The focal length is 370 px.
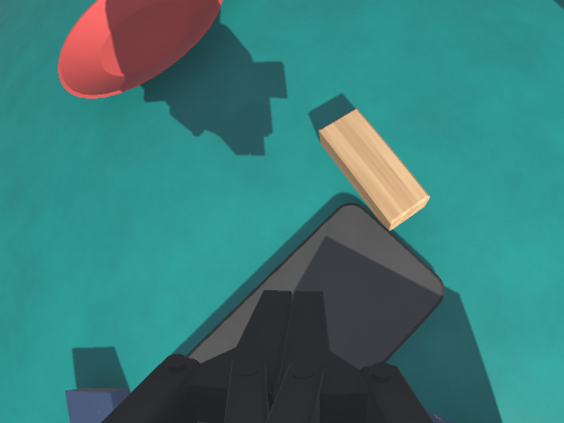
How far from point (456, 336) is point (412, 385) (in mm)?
35

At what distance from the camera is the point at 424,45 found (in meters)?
0.230

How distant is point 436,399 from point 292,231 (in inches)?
4.76

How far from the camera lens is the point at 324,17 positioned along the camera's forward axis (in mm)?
252

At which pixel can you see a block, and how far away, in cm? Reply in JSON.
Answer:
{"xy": [373, 169], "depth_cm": 18.8}

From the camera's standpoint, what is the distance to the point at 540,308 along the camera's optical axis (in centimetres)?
16.5

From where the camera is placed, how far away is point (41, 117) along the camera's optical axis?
275 millimetres

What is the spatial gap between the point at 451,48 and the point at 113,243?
0.266 metres

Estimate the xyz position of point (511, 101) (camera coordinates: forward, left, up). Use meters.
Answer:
(0.206, -0.151, 0.075)

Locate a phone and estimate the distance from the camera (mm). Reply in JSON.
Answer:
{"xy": [355, 287], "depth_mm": 181}

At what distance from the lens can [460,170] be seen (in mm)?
198

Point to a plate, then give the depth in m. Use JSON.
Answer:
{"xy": [139, 29], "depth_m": 0.278}

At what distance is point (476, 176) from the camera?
0.642ft

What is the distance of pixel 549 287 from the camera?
0.168 m

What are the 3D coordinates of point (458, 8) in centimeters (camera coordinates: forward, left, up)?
(23.8, -13.5, 16.2)

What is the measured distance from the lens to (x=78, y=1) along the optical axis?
0.327 meters
